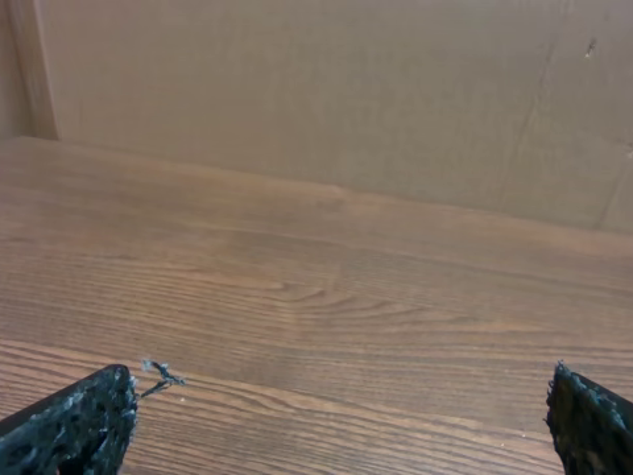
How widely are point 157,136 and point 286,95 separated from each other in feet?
0.696

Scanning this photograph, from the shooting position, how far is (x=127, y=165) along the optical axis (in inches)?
24.84

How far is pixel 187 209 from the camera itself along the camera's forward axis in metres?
0.531

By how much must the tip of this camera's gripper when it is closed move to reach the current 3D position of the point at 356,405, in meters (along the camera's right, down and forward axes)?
(0.022, 0.084, 0.204)

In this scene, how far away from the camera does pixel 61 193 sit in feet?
1.773

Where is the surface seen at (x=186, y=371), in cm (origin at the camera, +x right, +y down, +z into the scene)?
(-9.3, 9.7, 31.6)

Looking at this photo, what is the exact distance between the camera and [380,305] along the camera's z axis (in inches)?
15.68

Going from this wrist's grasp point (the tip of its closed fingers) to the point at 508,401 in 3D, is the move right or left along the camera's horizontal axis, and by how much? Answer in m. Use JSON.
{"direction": "right", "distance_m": 0.137}

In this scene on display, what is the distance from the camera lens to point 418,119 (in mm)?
570

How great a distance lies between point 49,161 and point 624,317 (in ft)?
2.417

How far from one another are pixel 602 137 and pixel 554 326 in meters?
0.301

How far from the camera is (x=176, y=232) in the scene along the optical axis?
48.2cm

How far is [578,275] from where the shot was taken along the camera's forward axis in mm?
471

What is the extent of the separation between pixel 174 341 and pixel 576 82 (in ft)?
1.783

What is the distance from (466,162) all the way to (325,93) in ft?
0.711

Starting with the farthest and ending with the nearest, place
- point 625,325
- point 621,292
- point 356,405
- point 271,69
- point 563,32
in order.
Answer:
point 271,69 → point 563,32 → point 621,292 → point 625,325 → point 356,405

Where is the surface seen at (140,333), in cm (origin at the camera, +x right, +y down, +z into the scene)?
(-13.7, 7.5, 34.6)

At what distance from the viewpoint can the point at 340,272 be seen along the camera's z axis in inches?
17.30

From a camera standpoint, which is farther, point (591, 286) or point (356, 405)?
point (591, 286)

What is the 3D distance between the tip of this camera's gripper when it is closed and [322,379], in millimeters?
234

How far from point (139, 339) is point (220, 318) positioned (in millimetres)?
63

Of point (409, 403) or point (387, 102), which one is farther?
point (387, 102)

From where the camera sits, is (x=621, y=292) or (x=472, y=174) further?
(x=472, y=174)

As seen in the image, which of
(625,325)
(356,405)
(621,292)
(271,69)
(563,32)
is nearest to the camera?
(356,405)

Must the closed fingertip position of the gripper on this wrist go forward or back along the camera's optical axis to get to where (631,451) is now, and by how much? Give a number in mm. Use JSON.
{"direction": "back", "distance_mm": 29}

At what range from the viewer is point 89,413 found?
0.269 feet

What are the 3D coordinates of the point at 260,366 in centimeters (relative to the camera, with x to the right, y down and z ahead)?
(-4.1, 9.6, 32.5)
